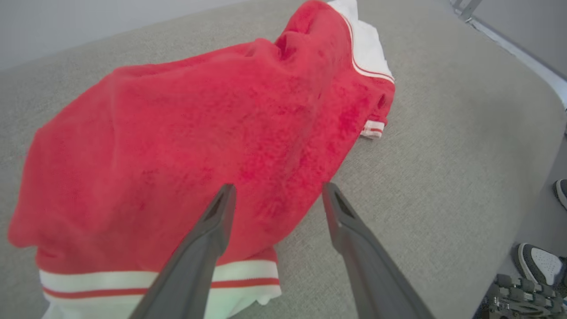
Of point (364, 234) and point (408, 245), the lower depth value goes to point (364, 234).
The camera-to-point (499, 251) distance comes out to 0.193 m.
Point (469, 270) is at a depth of 0.180 m.
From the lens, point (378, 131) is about 0.207 m away.
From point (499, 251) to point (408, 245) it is 0.102 m.
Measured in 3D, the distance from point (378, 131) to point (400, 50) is 0.174 m.
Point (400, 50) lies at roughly 0.301 m from the camera.
